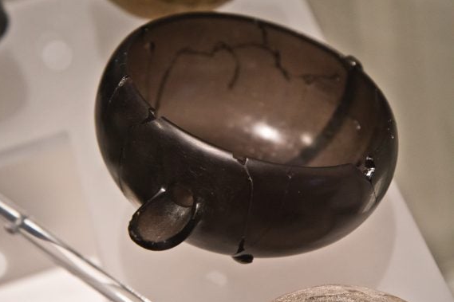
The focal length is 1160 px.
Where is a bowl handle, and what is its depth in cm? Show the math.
Pixel: (165, 219)
Endpoints: (133, 241), (195, 198)
Size in the image = √((195 − 133)² + (241 − 198)²) = 75 px
Actual size ≈ 3.3 cm
Depth = focal length × actual size ÷ size in the image = 1160 × 3.3 ÷ 75 = 51.0 cm
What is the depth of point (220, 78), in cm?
62.6
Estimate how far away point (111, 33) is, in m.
0.691
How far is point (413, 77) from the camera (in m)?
0.646
